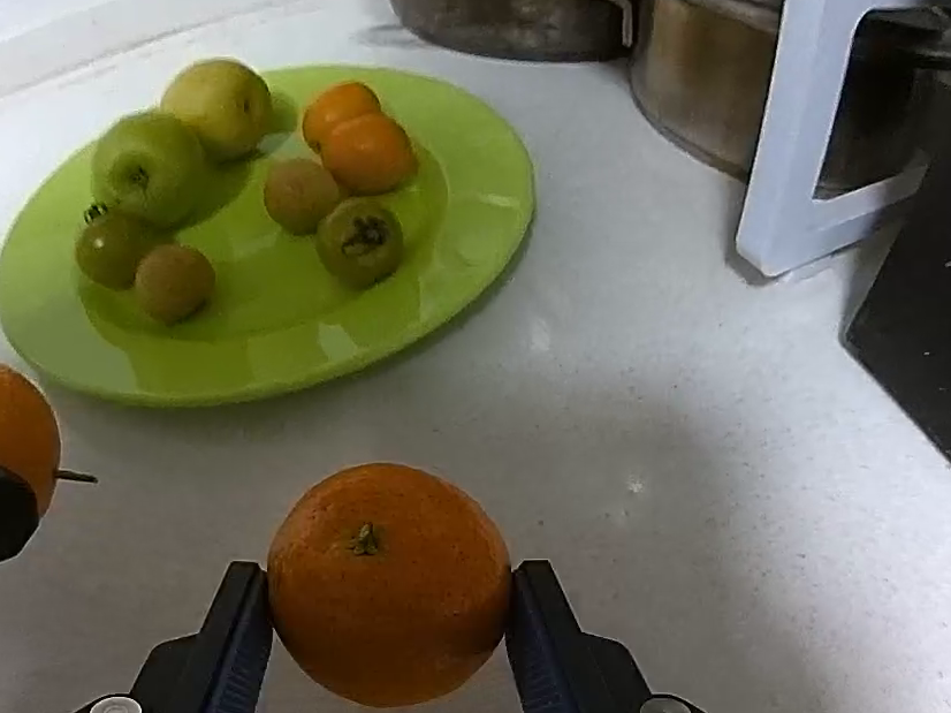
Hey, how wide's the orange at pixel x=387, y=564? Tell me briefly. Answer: roughly 3.9 cm
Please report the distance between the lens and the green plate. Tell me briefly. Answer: 23.7 cm or so.
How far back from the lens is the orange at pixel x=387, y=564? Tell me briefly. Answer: It's roughly 10.4 cm from the lens.
